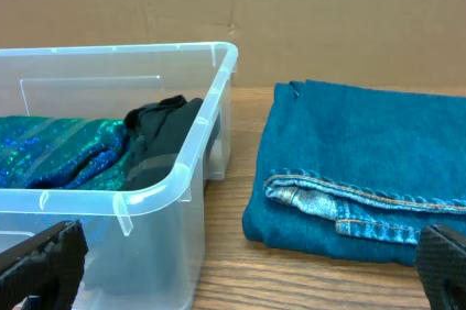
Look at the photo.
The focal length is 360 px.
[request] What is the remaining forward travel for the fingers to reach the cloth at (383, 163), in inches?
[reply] For the fingertips to be even with the cloth at (383, 163), the arm must advance 8.5 inches.
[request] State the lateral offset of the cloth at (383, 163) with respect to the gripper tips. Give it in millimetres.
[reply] To line the gripper up with the cloth at (383, 163), it needs to move 126 millimetres right.
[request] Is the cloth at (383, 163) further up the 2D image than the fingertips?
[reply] Yes.
